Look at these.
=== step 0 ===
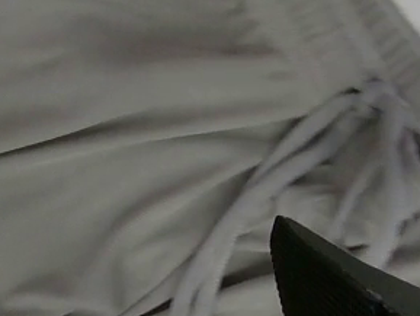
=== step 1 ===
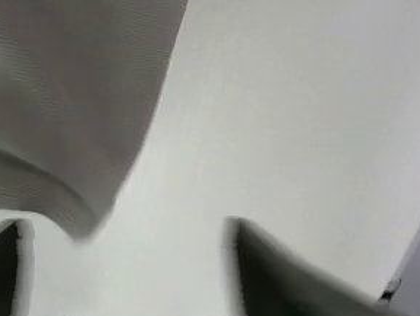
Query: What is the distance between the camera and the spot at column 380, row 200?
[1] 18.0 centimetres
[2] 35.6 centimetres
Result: 2
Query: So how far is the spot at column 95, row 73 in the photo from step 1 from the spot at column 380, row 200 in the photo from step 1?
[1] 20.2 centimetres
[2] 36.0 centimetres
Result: 1
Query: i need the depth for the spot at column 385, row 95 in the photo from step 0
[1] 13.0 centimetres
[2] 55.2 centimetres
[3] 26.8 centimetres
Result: 3
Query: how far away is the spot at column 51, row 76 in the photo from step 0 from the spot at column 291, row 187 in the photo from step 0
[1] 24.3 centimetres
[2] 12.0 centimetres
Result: 2
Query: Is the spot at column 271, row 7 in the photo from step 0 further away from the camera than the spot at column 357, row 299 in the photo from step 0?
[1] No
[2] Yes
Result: 2
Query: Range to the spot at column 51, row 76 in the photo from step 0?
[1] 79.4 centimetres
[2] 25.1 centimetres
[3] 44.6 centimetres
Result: 2
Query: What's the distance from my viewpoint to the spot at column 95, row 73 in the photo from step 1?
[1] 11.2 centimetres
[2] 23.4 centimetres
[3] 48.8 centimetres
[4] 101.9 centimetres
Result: 2
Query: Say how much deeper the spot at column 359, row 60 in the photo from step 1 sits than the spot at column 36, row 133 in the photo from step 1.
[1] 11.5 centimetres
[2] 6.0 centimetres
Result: 2
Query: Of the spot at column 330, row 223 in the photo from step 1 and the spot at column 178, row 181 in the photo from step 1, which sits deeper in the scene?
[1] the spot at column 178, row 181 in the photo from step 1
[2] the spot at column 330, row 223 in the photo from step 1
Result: 2
